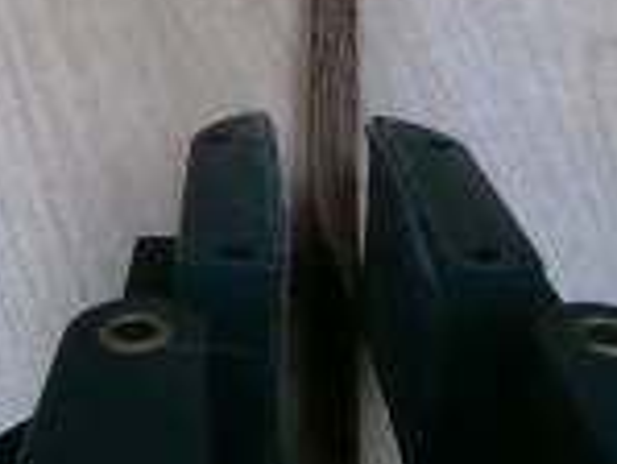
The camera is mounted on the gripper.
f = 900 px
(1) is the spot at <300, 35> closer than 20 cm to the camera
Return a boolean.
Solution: True
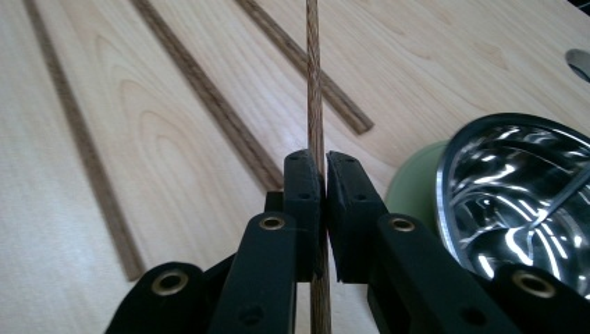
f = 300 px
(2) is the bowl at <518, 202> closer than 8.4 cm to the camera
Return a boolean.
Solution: False
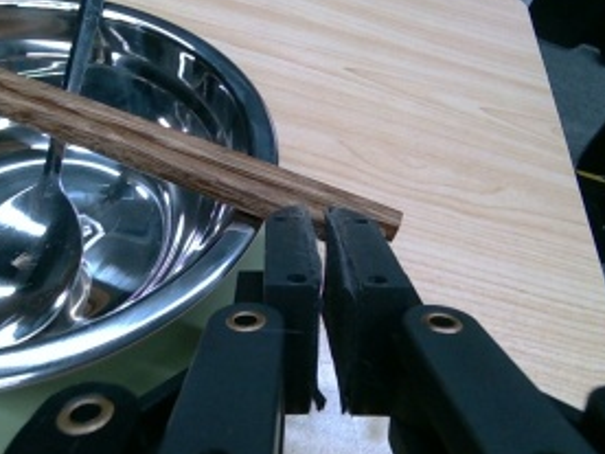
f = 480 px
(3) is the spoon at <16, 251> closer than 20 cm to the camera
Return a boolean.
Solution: True
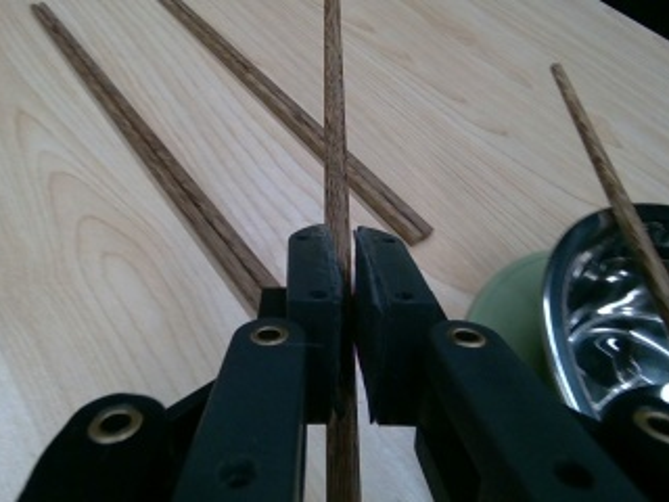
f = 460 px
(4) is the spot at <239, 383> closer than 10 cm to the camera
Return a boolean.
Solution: True
